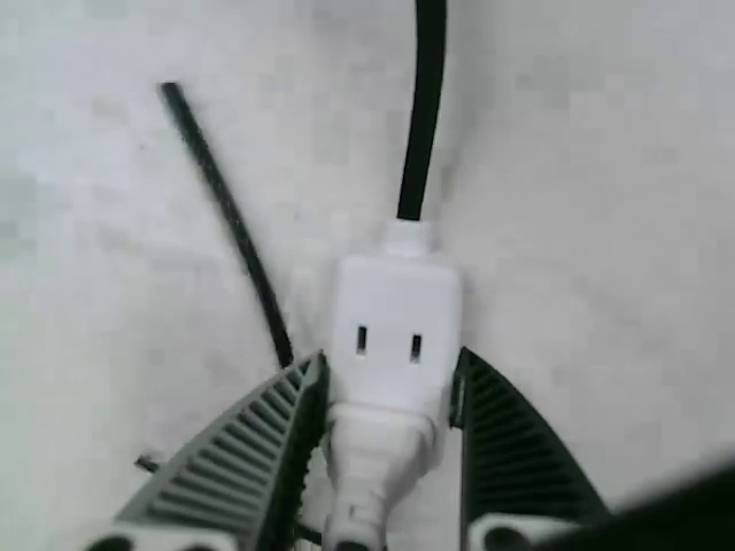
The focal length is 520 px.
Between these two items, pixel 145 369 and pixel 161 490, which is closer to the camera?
pixel 161 490

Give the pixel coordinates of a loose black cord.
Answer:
(230,218)

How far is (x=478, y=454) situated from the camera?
94 millimetres

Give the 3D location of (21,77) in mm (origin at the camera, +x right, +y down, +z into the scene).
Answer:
(-92, -53, 138)

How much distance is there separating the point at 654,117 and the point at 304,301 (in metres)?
0.10

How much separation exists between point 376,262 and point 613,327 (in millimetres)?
65

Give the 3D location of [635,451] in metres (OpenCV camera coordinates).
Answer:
(0.074, 0.048, 0.144)

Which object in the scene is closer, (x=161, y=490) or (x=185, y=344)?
(x=161, y=490)

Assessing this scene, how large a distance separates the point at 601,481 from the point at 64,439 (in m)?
0.17

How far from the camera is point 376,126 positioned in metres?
0.13

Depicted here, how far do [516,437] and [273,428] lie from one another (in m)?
0.05

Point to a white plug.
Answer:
(373, 454)

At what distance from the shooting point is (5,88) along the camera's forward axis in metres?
0.14

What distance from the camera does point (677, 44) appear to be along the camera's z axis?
0.11m

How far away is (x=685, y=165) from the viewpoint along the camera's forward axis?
0.395 ft

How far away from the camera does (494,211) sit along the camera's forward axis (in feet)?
0.43

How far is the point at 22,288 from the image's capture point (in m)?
0.16

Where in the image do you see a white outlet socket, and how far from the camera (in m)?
(396,321), 0.121 m

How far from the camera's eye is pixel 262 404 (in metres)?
0.10

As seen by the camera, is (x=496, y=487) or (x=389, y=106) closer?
(x=496, y=487)
